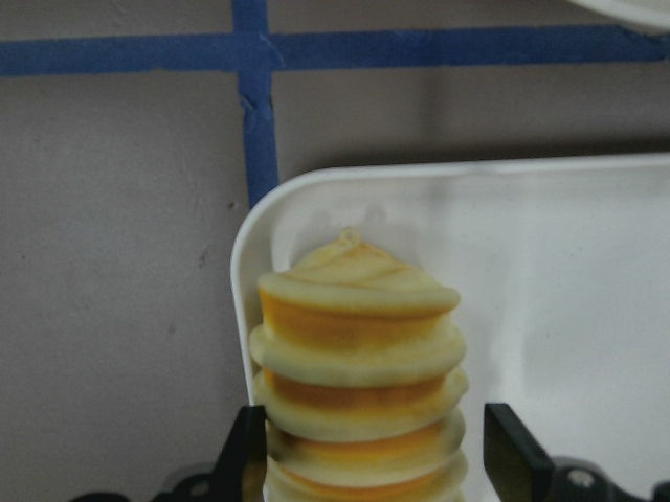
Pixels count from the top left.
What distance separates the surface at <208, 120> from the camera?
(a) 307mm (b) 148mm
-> b
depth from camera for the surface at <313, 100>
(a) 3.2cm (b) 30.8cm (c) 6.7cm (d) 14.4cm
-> d
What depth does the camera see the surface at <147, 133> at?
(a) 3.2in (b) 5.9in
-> b
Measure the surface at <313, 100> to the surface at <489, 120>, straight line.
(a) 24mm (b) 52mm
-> b
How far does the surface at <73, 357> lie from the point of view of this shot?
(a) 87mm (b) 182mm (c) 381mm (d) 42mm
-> b
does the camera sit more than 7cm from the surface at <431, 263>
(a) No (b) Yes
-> b
